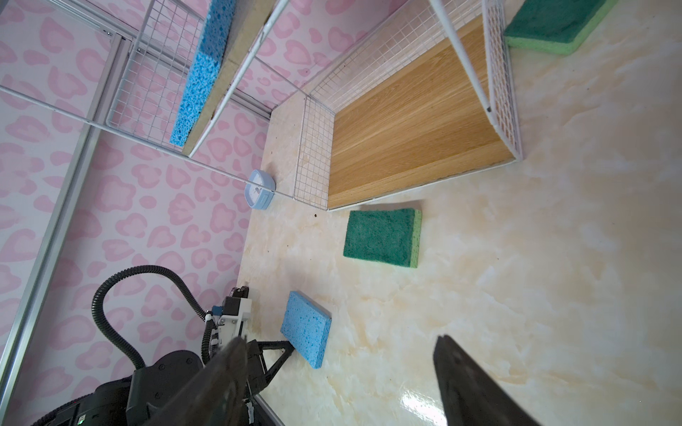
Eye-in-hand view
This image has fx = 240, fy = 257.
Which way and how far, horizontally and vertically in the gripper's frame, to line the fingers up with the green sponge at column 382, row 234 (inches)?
right 2 in; down 3 in
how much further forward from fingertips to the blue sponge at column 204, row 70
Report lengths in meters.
0.14 m
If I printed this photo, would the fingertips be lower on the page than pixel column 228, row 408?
no
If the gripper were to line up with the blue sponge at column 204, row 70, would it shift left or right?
left
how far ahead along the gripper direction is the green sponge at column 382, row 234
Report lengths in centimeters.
22 cm
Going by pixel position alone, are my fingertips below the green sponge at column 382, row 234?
yes
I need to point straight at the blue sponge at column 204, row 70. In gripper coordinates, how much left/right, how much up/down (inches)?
left 4 in; up 4 in
